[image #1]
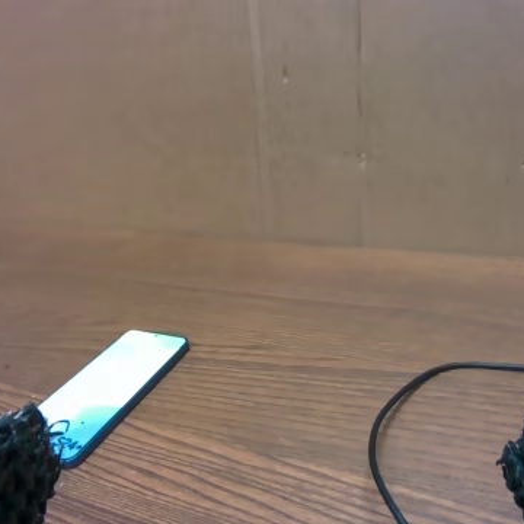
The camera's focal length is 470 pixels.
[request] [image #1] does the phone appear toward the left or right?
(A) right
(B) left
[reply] (B) left
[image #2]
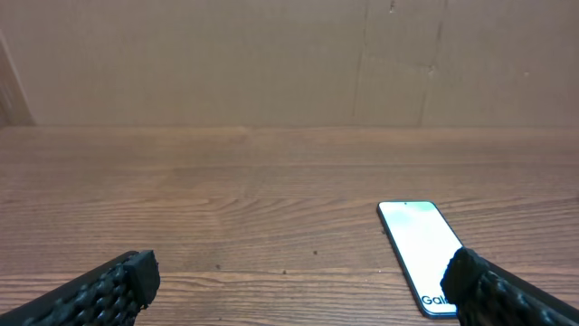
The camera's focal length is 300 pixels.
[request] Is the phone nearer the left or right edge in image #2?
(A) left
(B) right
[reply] (B) right
